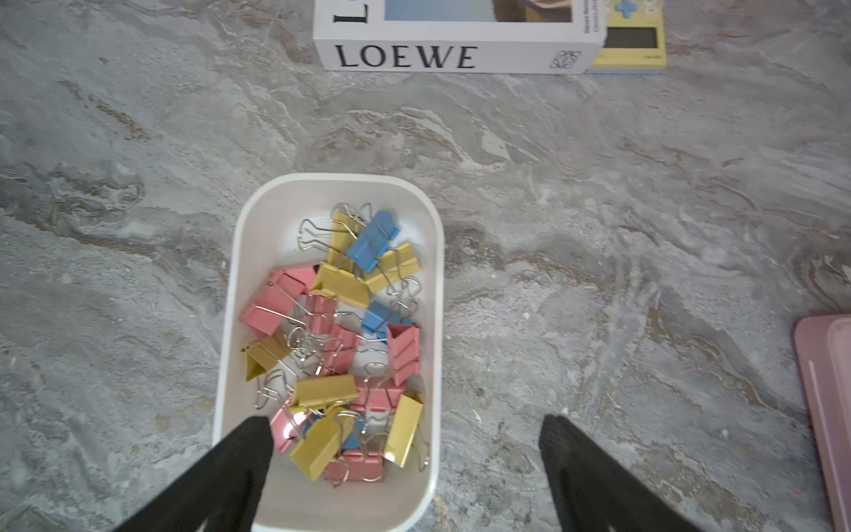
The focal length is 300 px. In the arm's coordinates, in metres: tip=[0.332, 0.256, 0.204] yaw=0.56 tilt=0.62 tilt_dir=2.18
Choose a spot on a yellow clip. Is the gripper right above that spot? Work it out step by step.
Yellow clip: pixel (376, 281)
Where the gripper would land: (416, 356)
Gap right in the image ≈ -0.037 m
Gap up in the image ≈ 0.062 m
Image right, in the arm's axes = (cos(yaw), sin(yaw)) = (cos(0.56), sin(0.56)) = (0.847, 0.531)
Image up, in the arm's axes = (-sin(yaw), cos(yaw)) = (-0.531, 0.847)
Move = gap right * image right + gap up * image up = -0.037 * (0.847, 0.531) + 0.062 * (-0.531, 0.847) = (-0.064, 0.033) m
Goal = tip + move = (0.332, 0.256) + (-0.064, 0.033) = (0.268, 0.289) m
Distance to move = sqrt((-0.064)^2 + 0.033^2) = 0.072 m
Lined up (within 0.02 m)? 0.072 >= 0.02, so no
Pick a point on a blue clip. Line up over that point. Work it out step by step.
Blue clip: pixel (370, 246)
Where the gripper would land: (416, 356)
Gap right in the image ≈ -0.042 m
Gap up in the image ≈ 0.091 m
Image right, in the arm's axes = (cos(yaw), sin(yaw)) = (cos(0.56), sin(0.56)) = (0.847, 0.531)
Image up, in the arm's axes = (-sin(yaw), cos(yaw)) = (-0.531, 0.847)
Move = gap right * image right + gap up * image up = -0.042 * (0.847, 0.531) + 0.091 * (-0.531, 0.847) = (-0.084, 0.055) m
Goal = tip + move = (0.332, 0.256) + (-0.084, 0.055) = (0.248, 0.311) m
Distance to move = sqrt((-0.084)^2 + 0.055^2) = 0.100 m
Already lined up (within 0.02 m)? 0.100 >= 0.02, so no
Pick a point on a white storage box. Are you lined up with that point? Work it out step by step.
White storage box: pixel (299, 505)
Where the gripper would land: (416, 356)
Gap right in the image ≈ -0.089 m
Gap up in the image ≈ -0.102 m
Image right, in the arm's axes = (cos(yaw), sin(yaw)) = (cos(0.56), sin(0.56)) = (0.847, 0.531)
Image up, in the arm's axes = (-sin(yaw), cos(yaw)) = (-0.531, 0.847)
Move = gap right * image right + gap up * image up = -0.089 * (0.847, 0.531) + (-0.102) * (-0.531, 0.847) = (-0.021, -0.134) m
Goal = tip + move = (0.332, 0.256) + (-0.021, -0.134) = (0.311, 0.122) m
Distance to move = sqrt((-0.021)^2 + (-0.134)^2) = 0.136 m
Lined up (within 0.02 m)? 0.136 >= 0.02, so no
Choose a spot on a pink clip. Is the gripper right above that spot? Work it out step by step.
Pink clip: pixel (364, 466)
Where the gripper would land: (416, 356)
Gap right in the image ≈ -0.042 m
Gap up in the image ≈ -0.084 m
Image right, in the arm's axes = (cos(yaw), sin(yaw)) = (cos(0.56), sin(0.56)) = (0.847, 0.531)
Image up, in the arm's axes = (-sin(yaw), cos(yaw)) = (-0.531, 0.847)
Move = gap right * image right + gap up * image up = -0.042 * (0.847, 0.531) + (-0.084) * (-0.531, 0.847) = (0.009, -0.093) m
Goal = tip + move = (0.332, 0.256) + (0.009, -0.093) = (0.341, 0.163) m
Distance to move = sqrt(0.009^2 + (-0.093)^2) = 0.093 m
Lined up (within 0.02 m)? 0.093 >= 0.02, so no
